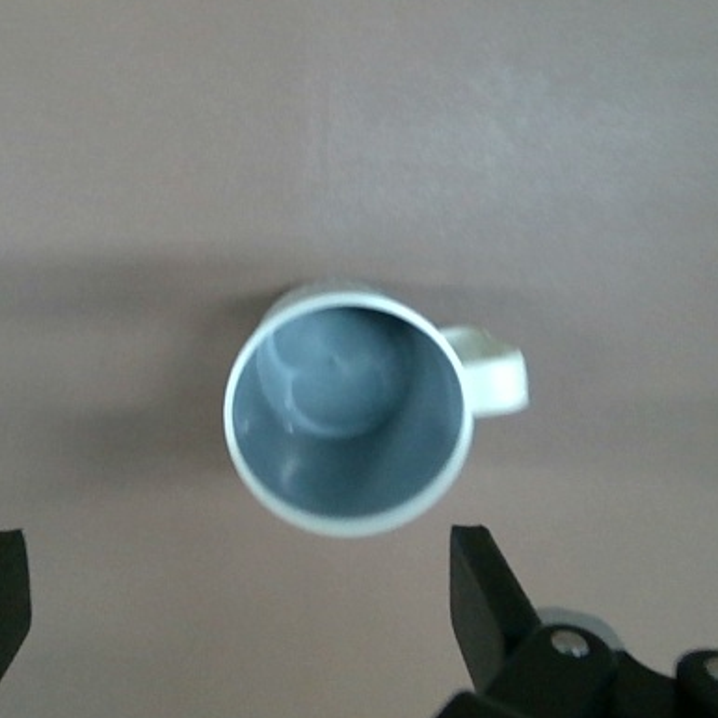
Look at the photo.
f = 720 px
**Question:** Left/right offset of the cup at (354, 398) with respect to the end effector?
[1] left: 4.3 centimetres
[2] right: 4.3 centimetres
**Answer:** [2] right: 4.3 centimetres

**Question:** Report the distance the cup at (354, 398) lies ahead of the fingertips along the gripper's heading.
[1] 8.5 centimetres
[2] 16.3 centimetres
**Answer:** [2] 16.3 centimetres

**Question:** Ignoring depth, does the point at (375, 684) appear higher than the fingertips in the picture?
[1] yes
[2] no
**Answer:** [2] no

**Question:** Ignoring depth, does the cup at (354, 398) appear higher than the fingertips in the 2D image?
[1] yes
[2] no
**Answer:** [1] yes

